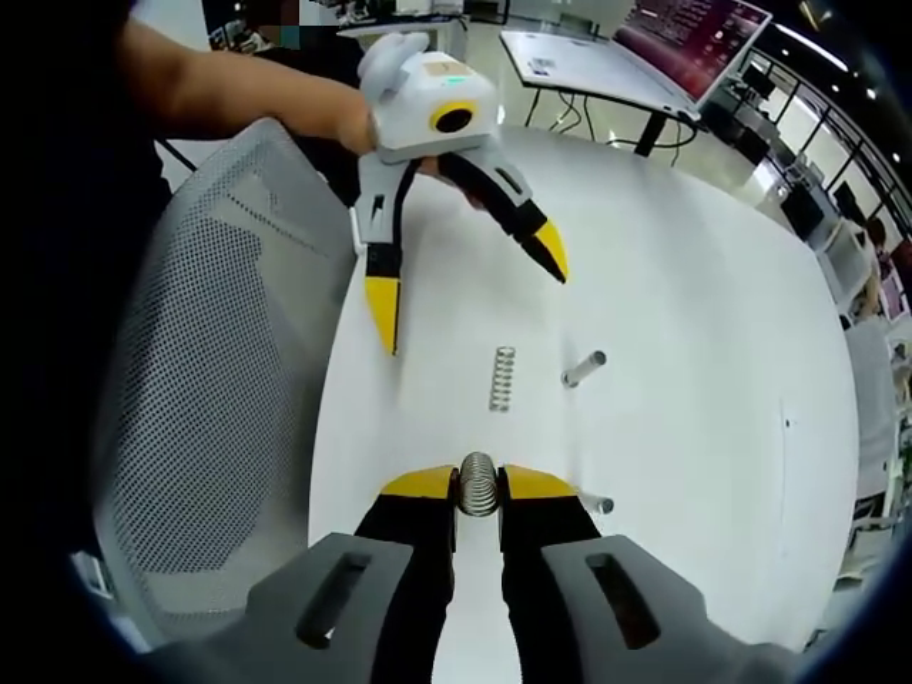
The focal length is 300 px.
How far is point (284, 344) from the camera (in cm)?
23.6
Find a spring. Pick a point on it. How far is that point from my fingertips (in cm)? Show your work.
Where the fingertips would meet: at (476, 473), depth: about 12.5 cm
Spring: at (505, 356), depth: about 25.2 cm
Forward = object depth - fingertip depth = 25.2 - 12.5 = 12.7 cm
Right of the fingertips: about 2.7 cm
Down from the fingertips: about -4.4 cm
Total distance = sqrt(forward^2 + right^2 + down^2) = sqrt(12.7^2 + 2.7^2 + (-4.4)^2) = 13.7 cm
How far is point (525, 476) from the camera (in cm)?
9.8
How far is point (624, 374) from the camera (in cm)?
25.2
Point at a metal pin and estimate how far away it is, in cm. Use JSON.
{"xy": [574, 376], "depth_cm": 22.8}
